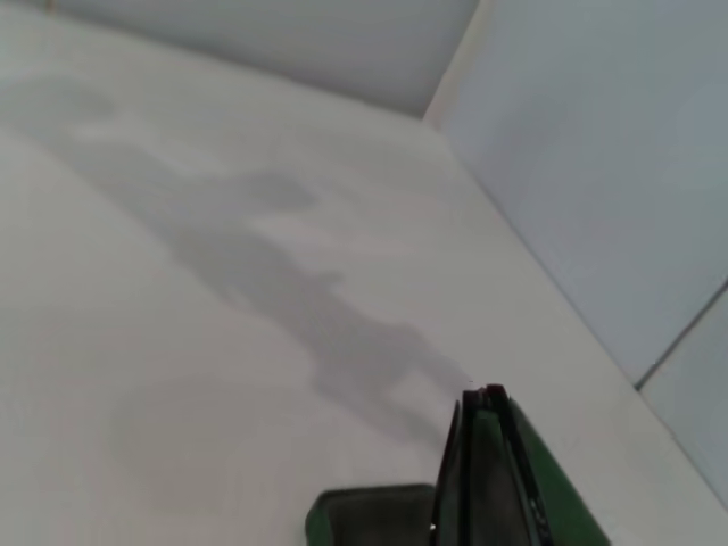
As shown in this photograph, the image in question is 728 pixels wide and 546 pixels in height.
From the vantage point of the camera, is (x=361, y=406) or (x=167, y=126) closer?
(x=361, y=406)

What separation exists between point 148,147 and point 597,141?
330 mm

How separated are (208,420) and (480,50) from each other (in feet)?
1.665

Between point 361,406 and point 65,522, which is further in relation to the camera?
point 361,406

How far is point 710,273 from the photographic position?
43.1 centimetres

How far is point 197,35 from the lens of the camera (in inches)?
25.03

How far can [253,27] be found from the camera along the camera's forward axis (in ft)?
2.130

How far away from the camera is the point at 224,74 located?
2.075 ft

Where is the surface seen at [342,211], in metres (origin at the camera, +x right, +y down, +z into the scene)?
(-0.022, -0.048, 0.520)

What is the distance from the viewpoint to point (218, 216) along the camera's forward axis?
0.442 m

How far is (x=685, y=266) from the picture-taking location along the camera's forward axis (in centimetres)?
44.6

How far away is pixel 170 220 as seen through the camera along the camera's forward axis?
16.41 inches

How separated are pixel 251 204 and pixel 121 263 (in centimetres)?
12.5

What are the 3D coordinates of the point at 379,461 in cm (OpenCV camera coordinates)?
(0.4, 8.7, 32.4)

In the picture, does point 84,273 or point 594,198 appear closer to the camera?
point 84,273

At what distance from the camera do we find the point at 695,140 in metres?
0.453

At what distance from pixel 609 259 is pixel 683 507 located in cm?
17.7

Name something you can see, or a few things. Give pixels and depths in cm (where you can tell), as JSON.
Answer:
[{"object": "table", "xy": [172, 342], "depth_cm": 33.3}, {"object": "case", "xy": [375, 518]}]
